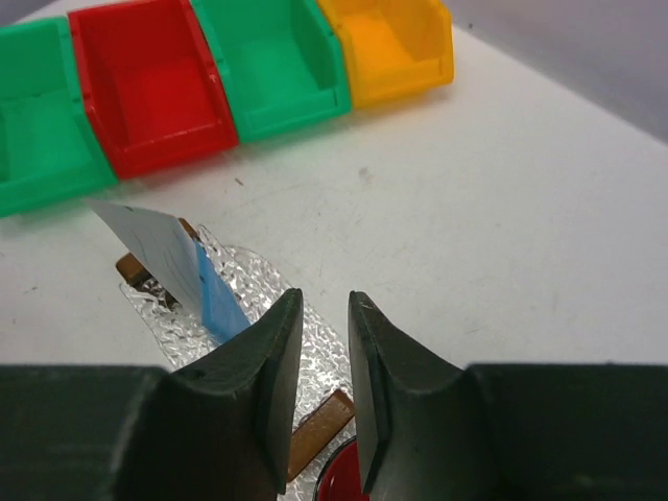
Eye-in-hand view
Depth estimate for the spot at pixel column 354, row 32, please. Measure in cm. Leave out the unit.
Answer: 51.3
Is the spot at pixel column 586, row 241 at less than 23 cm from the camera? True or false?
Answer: False.
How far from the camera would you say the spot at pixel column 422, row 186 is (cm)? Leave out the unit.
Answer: 42.2
